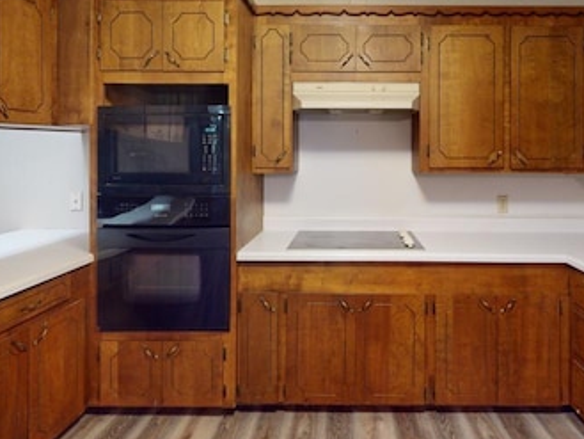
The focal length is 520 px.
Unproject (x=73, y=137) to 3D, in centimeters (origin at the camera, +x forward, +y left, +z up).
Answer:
(314, 123, 47)

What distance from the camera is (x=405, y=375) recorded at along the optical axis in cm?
265

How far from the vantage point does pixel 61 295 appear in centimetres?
252

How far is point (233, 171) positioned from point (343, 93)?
0.73 meters

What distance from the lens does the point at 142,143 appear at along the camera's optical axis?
8.76 feet

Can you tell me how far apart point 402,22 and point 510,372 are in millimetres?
1980

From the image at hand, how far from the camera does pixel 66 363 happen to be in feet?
8.50

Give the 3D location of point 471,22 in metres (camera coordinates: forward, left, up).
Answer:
(2.82, -1.02, 1.11)

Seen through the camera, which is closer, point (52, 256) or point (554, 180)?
point (52, 256)

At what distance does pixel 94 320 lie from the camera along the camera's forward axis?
2763mm

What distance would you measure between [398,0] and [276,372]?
219 centimetres

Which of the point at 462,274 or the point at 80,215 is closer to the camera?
the point at 462,274

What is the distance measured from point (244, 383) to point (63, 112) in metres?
1.62

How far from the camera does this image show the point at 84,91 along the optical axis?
8.81 ft

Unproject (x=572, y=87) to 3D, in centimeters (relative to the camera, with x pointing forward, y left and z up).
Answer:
(277, -158, 74)

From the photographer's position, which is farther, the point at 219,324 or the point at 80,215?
the point at 80,215

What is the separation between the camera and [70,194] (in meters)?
3.15

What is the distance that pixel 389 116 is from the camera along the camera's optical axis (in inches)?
126

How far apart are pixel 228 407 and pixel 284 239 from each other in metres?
0.95

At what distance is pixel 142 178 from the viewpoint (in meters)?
2.67

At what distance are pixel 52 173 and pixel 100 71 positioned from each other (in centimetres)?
77
